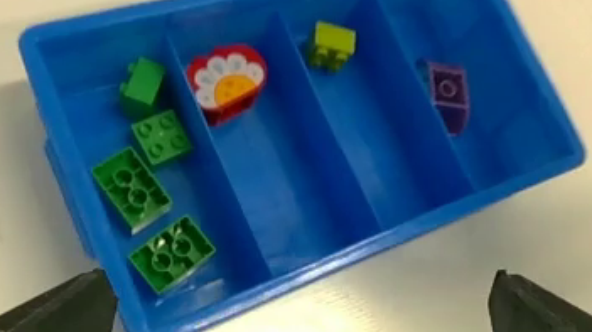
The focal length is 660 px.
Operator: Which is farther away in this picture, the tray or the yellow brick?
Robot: yellow brick
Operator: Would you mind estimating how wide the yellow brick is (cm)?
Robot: 3.5
